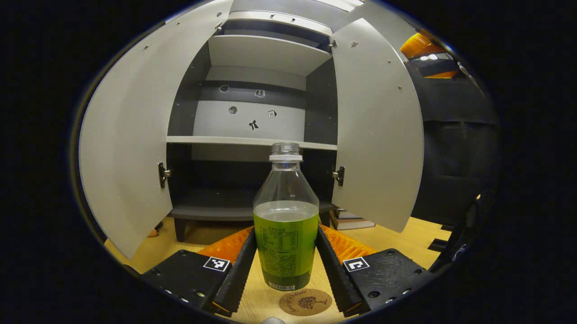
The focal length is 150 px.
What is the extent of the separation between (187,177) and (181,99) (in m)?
0.30

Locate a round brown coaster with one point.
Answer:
(305, 301)

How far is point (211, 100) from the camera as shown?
18.41 inches

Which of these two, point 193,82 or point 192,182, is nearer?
point 193,82

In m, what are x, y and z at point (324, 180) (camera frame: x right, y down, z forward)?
(0.121, 0.063, 0.457)

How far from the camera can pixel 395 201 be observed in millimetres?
221

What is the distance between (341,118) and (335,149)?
109mm

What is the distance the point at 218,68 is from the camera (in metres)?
0.45

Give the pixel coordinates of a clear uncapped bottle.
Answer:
(286, 224)

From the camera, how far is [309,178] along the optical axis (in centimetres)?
54.6

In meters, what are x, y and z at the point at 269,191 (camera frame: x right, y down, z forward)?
(-0.015, 0.025, 0.113)

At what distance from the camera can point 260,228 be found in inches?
4.12

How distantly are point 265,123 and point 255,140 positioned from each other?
0.29 meters

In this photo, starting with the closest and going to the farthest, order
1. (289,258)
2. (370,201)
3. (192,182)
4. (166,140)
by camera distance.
(289,258) → (166,140) → (370,201) → (192,182)

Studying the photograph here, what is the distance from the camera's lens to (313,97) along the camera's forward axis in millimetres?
551

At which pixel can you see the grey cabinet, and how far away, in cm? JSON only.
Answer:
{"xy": [253, 140], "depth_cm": 30.1}

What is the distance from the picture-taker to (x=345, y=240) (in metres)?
0.10

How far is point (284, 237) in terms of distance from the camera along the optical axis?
0.316 ft

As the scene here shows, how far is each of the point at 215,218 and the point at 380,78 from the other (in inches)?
21.13

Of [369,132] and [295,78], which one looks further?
[295,78]
